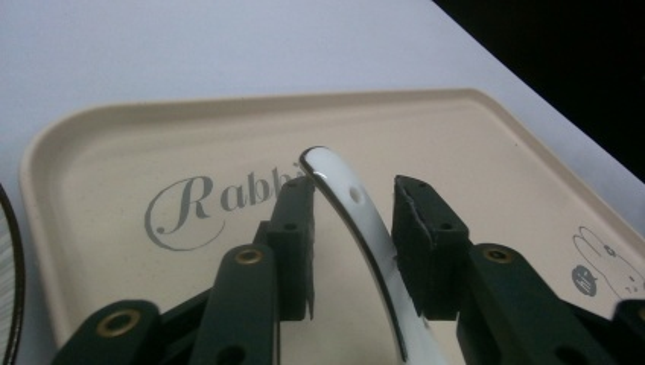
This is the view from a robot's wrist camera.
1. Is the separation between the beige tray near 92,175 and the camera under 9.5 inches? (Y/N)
Y
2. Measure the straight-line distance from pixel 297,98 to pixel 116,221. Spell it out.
Five inches
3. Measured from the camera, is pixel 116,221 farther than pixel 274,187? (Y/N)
N
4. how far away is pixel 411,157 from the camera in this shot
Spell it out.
Nine inches
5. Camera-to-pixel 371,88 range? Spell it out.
Eleven inches
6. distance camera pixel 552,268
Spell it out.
Nine inches
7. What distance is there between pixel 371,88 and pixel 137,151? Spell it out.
Seven inches
